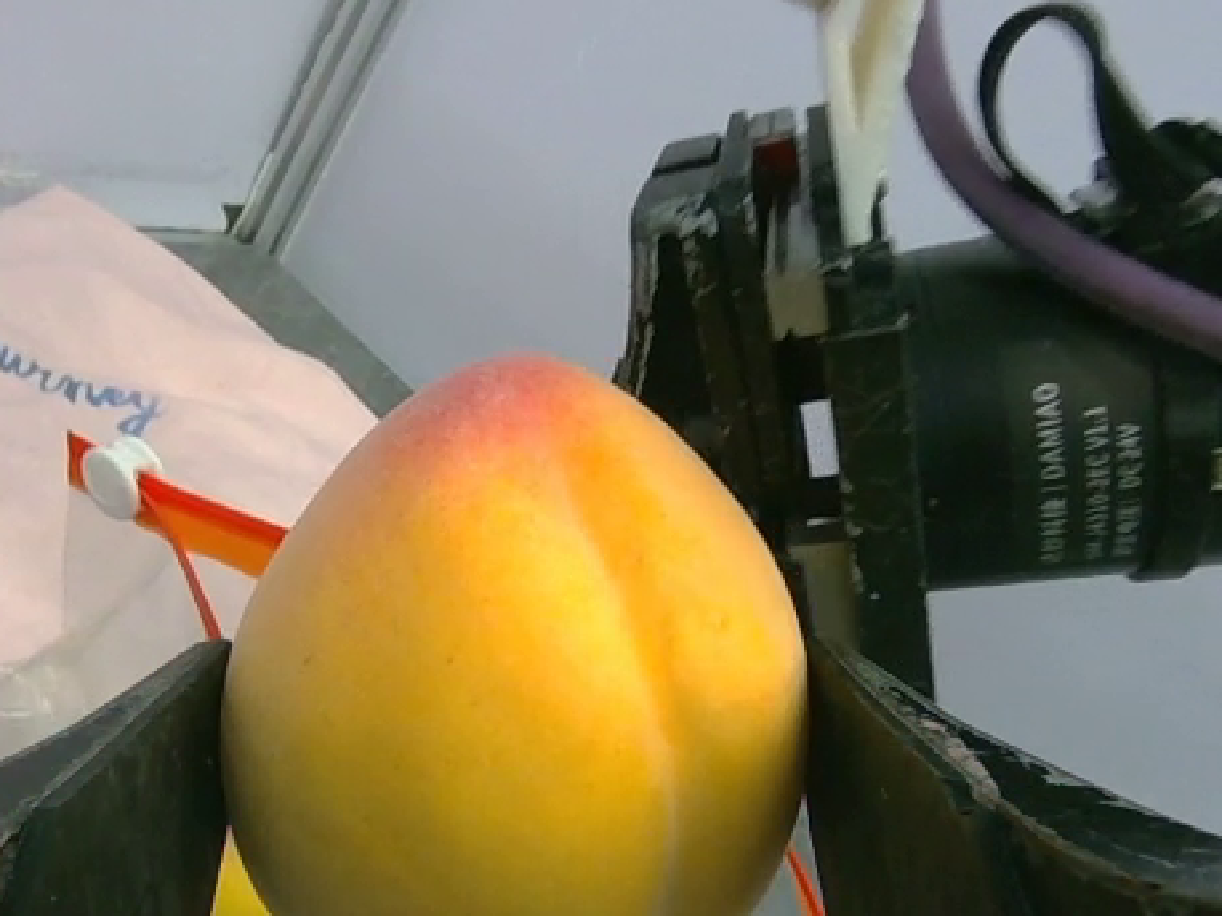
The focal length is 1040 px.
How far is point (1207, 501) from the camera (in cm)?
14.4
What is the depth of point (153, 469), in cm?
20.9
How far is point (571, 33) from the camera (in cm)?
70.3
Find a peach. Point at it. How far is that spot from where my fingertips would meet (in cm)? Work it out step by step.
Where the fingertips would meet: pixel (518, 665), depth ≈ 14.9 cm
Peach: pixel (520, 693), depth ≈ 11.0 cm
Forward = object depth - fingertip depth = 11.0 - 14.9 = -3.9 cm
Right of the fingertips ≈ 0.1 cm
Down from the fingertips ≈ -0.2 cm
Total distance = √(forward² + right² + down²) = √((-3.9)² + 0.1² + (-0.2)²) = 3.9 cm
